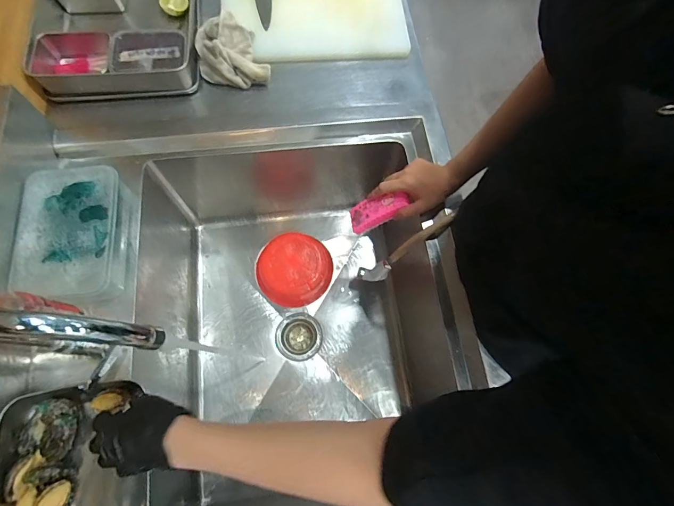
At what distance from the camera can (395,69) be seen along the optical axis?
2.490 ft

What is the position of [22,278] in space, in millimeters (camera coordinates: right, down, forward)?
(-461, 37, 512)

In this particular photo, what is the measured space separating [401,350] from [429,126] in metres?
0.503

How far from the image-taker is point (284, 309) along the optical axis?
0.885 meters

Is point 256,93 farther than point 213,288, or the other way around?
point 213,288

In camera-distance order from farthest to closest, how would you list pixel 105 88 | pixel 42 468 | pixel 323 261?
pixel 323 261
pixel 105 88
pixel 42 468

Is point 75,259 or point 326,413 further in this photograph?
point 326,413

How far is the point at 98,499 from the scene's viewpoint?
52.4 centimetres

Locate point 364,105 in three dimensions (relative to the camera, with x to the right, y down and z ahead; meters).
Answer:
(0.057, -0.302, 0.716)

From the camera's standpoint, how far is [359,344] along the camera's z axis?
872mm

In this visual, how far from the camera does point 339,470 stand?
328mm

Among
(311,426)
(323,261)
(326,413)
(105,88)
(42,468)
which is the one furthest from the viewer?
(323,261)

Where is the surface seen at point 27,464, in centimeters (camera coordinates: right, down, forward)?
(-42.1, 28.8, 47.6)

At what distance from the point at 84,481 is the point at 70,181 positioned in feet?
1.538

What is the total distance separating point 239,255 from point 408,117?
53.2cm

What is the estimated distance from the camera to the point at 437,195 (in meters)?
0.608

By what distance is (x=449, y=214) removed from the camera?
0.626m

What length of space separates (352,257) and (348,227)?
86 mm

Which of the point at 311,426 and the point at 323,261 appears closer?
the point at 311,426

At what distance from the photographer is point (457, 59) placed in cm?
198.2

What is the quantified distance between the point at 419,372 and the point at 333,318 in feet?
0.787

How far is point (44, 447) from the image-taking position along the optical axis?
1.566 ft

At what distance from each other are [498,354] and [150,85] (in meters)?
0.783
